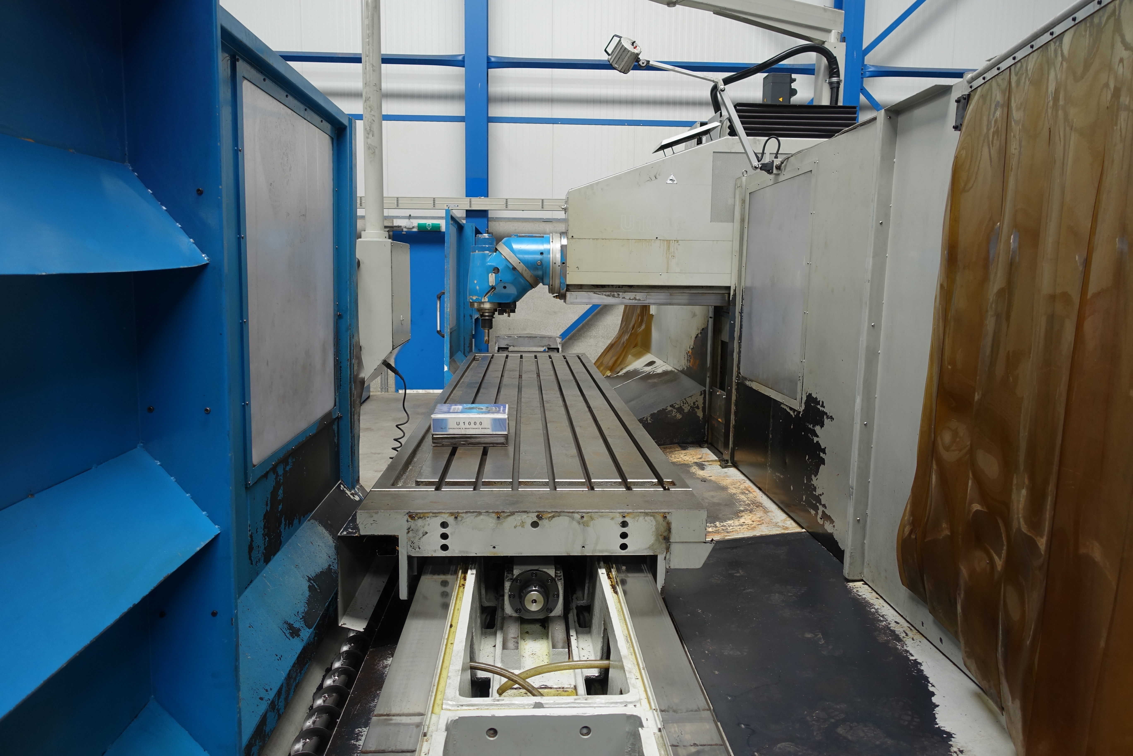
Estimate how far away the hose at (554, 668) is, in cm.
192.8
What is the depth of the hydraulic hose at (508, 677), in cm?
192.2
